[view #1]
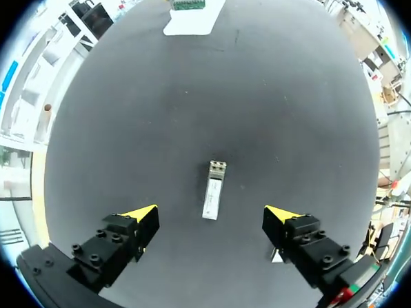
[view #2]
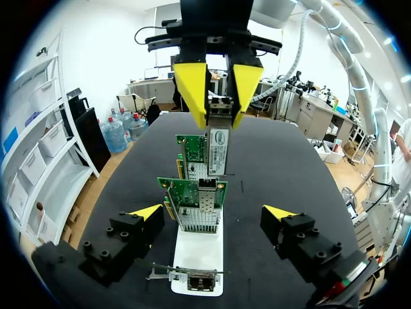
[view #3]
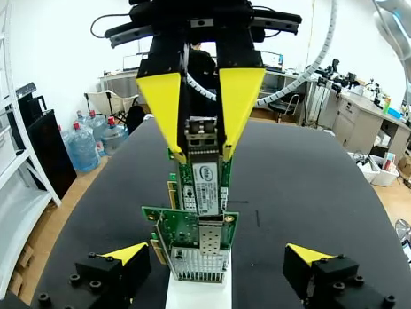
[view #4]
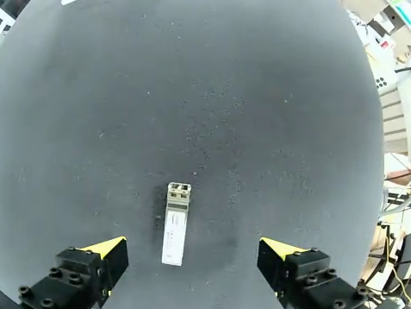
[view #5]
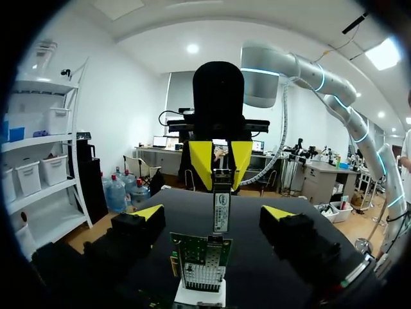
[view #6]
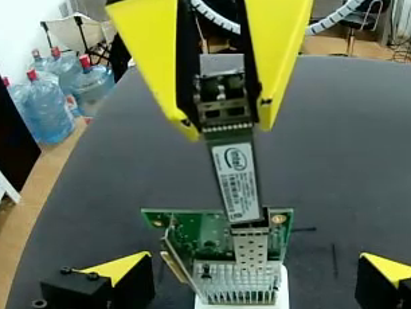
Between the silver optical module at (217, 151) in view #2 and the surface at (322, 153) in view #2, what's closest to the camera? The silver optical module at (217, 151) in view #2, by the look of it.
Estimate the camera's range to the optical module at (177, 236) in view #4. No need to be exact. It's about 10 centimeters away.
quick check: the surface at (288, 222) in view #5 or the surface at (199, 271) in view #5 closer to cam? Closer: the surface at (288, 222) in view #5
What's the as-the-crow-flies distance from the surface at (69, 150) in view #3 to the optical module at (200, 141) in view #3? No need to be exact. ~186 centimeters
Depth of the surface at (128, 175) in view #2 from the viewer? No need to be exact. Approximately 31 centimeters.
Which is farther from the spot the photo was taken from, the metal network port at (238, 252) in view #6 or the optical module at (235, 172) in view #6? My answer is the metal network port.
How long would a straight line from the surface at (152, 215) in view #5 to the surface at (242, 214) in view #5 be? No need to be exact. Straight line: 40 centimeters.
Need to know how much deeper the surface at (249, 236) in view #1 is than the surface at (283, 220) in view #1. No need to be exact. Around 5 centimeters, I think.
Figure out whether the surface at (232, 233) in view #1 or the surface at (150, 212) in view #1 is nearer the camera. Should be the surface at (150, 212) in view #1.
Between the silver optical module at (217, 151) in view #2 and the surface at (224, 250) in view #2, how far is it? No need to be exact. About 19 centimeters, straight-line.
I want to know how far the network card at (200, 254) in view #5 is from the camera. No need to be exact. Estimated at 12 centimeters.
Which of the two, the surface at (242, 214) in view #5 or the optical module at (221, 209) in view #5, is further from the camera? The surface at (242, 214) in view #5 is the farther one.
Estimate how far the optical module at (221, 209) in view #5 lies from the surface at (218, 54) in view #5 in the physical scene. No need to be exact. I get 270 centimeters.
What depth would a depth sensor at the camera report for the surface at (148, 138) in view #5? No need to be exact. 279 centimeters or so.
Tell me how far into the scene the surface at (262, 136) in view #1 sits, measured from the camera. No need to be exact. Close to 14 centimeters.
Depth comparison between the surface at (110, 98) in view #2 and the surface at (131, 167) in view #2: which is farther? The surface at (110, 98) in view #2, I'd say.
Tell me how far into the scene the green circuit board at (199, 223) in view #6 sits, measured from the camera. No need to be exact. Somewhere near 12 centimeters.
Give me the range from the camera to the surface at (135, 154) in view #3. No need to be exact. I'd estimate 45 centimeters.
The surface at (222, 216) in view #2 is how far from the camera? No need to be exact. Depth: 24 centimeters.
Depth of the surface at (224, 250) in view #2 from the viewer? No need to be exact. I'd estimate 19 centimeters.
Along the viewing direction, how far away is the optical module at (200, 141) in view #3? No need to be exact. 9 centimeters, roughly.
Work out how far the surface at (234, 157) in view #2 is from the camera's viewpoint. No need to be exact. Looks like 38 centimeters.
